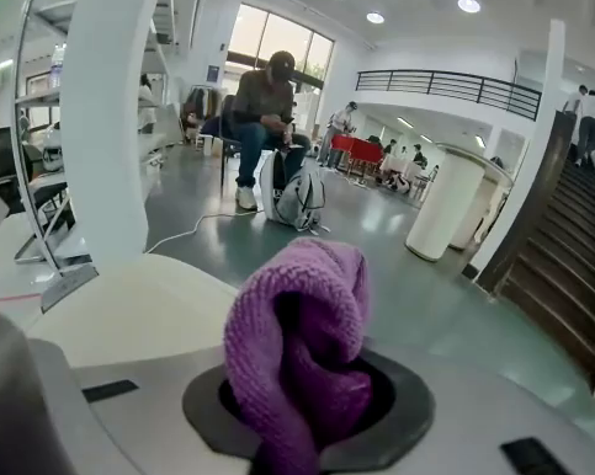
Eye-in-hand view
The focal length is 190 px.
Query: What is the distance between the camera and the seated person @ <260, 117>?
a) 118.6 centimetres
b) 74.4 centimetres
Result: a
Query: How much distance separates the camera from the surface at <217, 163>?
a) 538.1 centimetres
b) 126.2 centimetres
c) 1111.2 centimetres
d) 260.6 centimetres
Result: d
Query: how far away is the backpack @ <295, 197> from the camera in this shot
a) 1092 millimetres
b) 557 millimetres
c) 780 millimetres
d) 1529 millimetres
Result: a
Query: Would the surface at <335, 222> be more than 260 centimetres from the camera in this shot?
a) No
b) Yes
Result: a
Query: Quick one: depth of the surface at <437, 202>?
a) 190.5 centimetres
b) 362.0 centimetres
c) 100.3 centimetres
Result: c
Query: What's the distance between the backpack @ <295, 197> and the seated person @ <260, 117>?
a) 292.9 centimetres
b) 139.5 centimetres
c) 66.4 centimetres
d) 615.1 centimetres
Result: c
